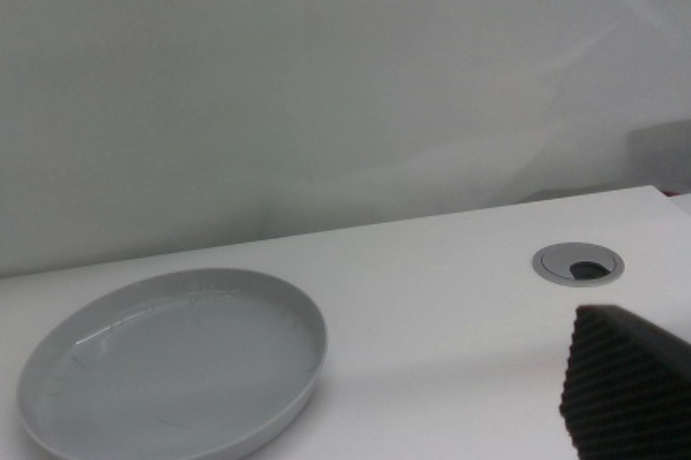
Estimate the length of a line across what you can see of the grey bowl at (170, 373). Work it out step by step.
Physical size ≈ 18.3 cm
Edges: (26, 364), (320, 364)
Size in the image = 320 − 26 = 294 px
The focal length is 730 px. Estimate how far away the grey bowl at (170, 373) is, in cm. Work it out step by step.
Depth = focal length × physical size / size in the image = 730 × 18.3 / 294 = 45.4 cm
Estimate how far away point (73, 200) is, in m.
0.60
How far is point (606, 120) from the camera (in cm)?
63.0
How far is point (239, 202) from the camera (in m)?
0.62
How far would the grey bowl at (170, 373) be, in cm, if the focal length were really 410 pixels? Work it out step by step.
Depth = focal length × physical size / size in the image = 410 × 18.3 / 294 = 25.5 cm
